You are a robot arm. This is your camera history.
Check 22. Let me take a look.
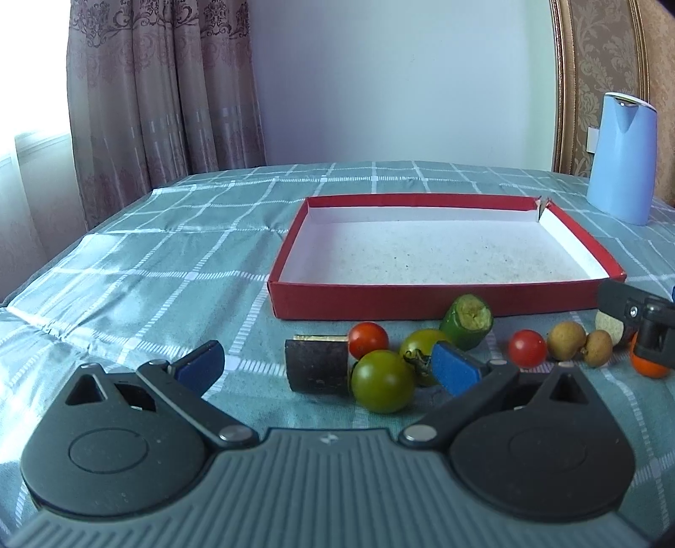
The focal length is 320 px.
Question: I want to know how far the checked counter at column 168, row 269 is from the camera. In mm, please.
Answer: 316 millimeters.

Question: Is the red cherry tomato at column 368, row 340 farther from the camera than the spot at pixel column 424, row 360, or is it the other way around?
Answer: The red cherry tomato at column 368, row 340.

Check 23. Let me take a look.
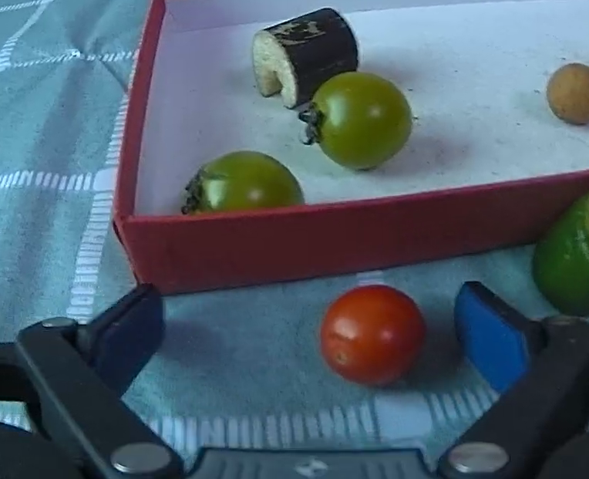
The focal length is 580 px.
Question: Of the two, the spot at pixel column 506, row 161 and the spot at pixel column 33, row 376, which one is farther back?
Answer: The spot at pixel column 506, row 161.

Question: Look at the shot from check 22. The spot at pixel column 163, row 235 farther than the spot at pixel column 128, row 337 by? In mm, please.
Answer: 180 millimeters.

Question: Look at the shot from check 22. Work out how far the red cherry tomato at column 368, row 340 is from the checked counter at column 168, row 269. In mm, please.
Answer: 243 millimeters.

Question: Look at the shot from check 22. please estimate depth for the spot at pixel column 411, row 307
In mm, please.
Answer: 215 millimeters.

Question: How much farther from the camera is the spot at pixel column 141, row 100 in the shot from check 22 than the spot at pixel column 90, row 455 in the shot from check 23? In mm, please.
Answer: 671 millimeters.

